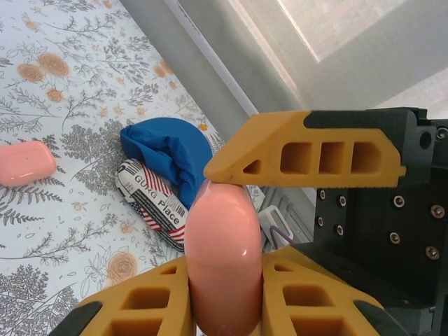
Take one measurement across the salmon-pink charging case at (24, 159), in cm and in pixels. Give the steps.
Actual size ~ 4.4 cm
Edge pixels: (22, 143), (29, 182)
Size in the image = sqrt((29 - 22)**2 + (182 - 143)**2) = 40 px
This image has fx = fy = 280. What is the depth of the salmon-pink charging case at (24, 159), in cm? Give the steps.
Distance = focal length * actual size / size in the image = 280 * 4.4 / 40 = 30.8 cm
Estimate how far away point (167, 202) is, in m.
0.395
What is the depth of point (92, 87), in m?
0.429
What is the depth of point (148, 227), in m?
0.392
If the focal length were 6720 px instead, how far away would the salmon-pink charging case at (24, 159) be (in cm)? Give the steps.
Distance = focal length * actual size / size in the image = 6720 * 4.4 / 40 = 739.2 cm
